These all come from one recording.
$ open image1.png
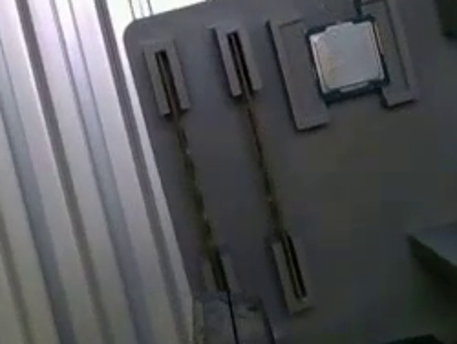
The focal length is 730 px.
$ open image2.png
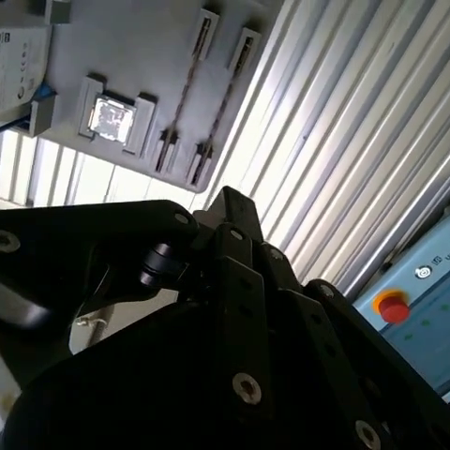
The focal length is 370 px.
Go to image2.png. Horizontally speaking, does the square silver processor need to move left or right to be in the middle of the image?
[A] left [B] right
B

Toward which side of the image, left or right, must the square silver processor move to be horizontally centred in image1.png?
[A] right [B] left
B

